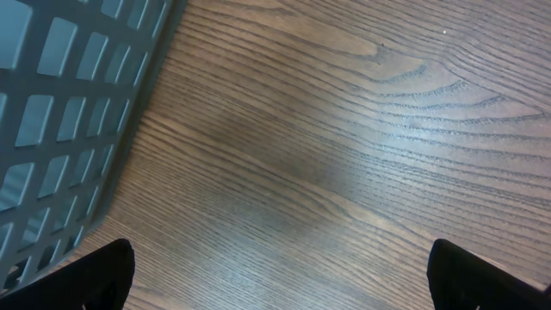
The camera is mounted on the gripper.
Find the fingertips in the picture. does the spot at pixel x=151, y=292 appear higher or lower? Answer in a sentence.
The spot at pixel x=151, y=292 is lower in the picture.
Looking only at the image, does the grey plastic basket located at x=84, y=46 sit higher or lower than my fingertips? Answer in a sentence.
The grey plastic basket located at x=84, y=46 is higher in the image.
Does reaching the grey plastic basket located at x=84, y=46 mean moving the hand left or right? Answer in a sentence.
For alignment with the grey plastic basket located at x=84, y=46, the direction of travel is left.
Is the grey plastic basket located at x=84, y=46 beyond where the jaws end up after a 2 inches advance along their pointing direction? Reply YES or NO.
YES.
